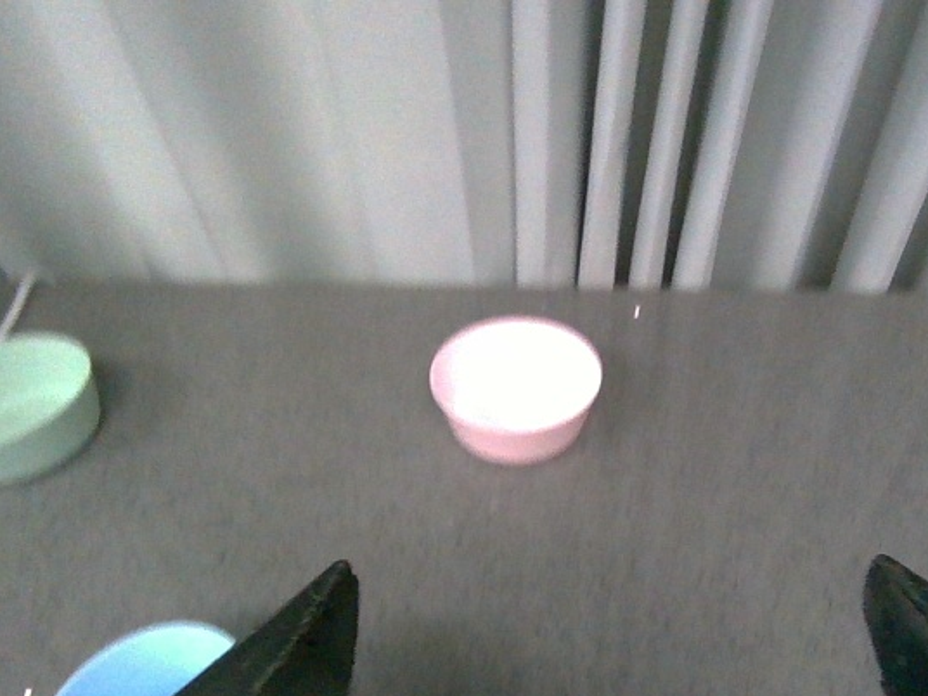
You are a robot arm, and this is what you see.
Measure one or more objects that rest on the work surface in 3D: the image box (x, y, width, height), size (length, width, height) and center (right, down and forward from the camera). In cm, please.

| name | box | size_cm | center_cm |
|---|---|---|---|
| pink bowl | [429, 317, 174, 147] | [11.7, 11.5, 4.3] | [4.0, 3.4, 49.8] |

